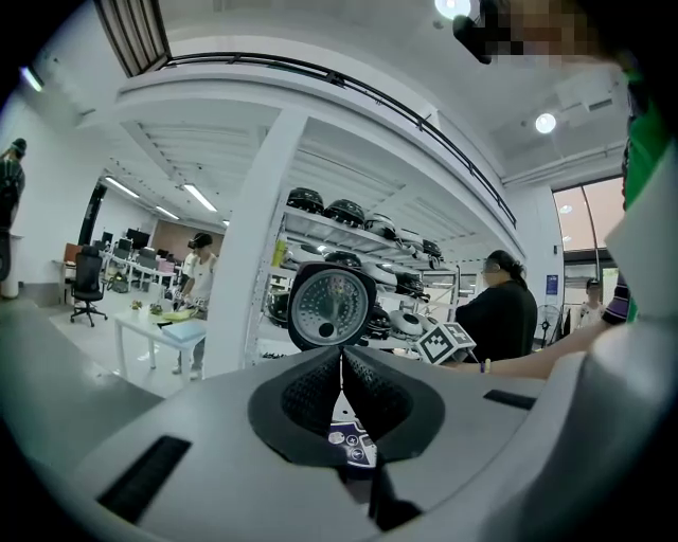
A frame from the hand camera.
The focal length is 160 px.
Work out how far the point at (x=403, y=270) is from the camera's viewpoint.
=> It's 2.12 m away.
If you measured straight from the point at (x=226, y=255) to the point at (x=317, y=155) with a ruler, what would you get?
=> Best guess: 1.67 m.
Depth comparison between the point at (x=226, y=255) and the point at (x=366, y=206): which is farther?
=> The point at (x=366, y=206) sits farther back.
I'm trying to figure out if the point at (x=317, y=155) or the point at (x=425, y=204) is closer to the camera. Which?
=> Pretty sure it's the point at (x=317, y=155).
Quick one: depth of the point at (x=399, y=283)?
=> 1.48 m.
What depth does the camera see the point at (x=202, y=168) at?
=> It's 2.02 m away.
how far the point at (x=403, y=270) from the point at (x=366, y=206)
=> That's roughly 1.38 m.
